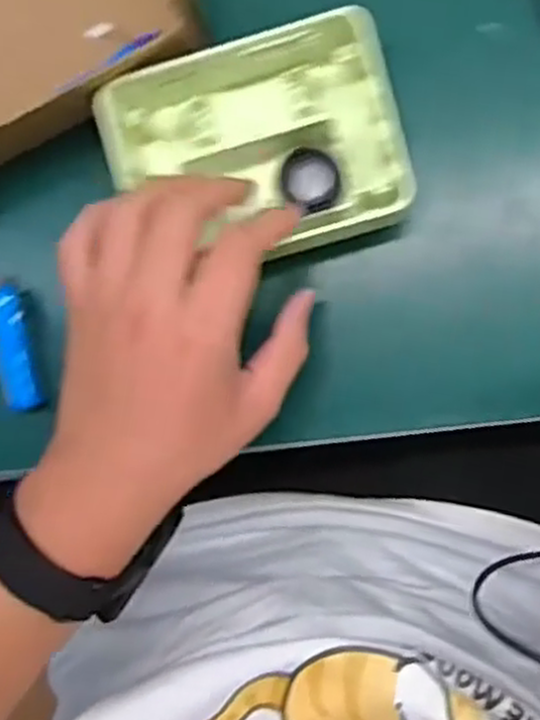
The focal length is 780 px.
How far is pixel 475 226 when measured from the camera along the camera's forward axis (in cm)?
41.9

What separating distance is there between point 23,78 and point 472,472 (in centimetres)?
38.6

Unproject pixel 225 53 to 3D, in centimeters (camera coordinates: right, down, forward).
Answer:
(-2.1, -15.8, 41.0)

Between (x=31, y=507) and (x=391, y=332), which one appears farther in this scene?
(x=391, y=332)

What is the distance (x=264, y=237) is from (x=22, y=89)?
256 mm

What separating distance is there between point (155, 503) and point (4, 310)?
0.152 meters

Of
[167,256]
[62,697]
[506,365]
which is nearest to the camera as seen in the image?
[167,256]

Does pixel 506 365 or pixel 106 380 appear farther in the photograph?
pixel 506 365

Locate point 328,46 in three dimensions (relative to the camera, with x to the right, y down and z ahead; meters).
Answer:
(0.031, -0.161, 0.406)

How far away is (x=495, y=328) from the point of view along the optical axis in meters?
0.421

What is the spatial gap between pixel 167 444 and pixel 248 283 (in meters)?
0.083

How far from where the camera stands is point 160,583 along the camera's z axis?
1.722 ft

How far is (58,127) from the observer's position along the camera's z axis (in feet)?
1.413

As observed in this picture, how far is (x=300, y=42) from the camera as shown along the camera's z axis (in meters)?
0.408

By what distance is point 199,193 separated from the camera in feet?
1.222

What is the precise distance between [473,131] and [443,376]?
13.5 cm

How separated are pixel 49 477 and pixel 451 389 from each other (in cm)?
21.4

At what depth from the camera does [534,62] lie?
41.8cm

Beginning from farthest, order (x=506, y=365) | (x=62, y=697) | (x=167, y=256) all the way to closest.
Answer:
(x=62, y=697) → (x=506, y=365) → (x=167, y=256)

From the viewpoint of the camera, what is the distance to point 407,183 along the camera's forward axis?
386 millimetres

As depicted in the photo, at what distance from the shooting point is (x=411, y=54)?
42.9 cm

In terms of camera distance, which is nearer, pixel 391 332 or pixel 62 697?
pixel 391 332

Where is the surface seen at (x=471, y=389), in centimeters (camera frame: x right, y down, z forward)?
(11.3, 1.6, 42.5)
